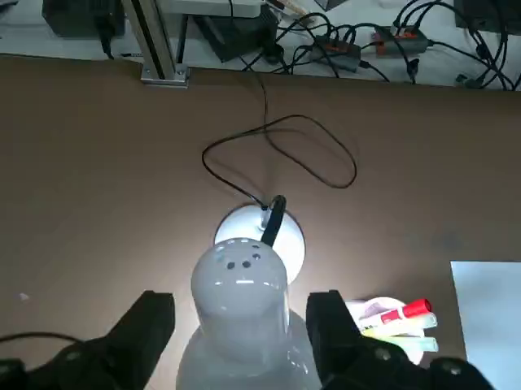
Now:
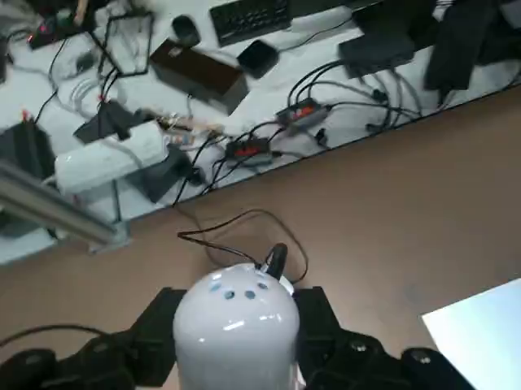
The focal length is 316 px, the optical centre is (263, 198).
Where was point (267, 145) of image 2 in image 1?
[358, 51]
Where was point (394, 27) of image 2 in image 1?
out of view
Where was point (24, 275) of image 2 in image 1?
[64, 77]
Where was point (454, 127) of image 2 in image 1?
out of view
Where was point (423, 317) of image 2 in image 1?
[452, 263]
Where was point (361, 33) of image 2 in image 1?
out of view
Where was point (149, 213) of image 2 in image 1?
[215, 69]
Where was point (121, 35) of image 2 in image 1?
out of view
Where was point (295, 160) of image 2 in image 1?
[377, 79]
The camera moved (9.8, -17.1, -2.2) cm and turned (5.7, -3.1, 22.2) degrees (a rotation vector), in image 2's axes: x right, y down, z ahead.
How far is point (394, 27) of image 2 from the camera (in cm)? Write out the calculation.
Match in image 1: out of view, so can't triangulate
Estimated depth ≈ 71.1 cm
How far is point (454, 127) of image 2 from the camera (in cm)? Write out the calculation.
Match in image 1: out of view, so can't triangulate
Estimated depth ≈ 63.2 cm
